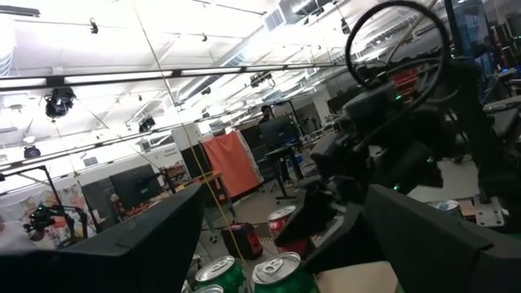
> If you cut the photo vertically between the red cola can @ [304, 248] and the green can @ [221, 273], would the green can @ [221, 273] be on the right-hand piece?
No
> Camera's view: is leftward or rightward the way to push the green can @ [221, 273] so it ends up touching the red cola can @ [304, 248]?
Rightward
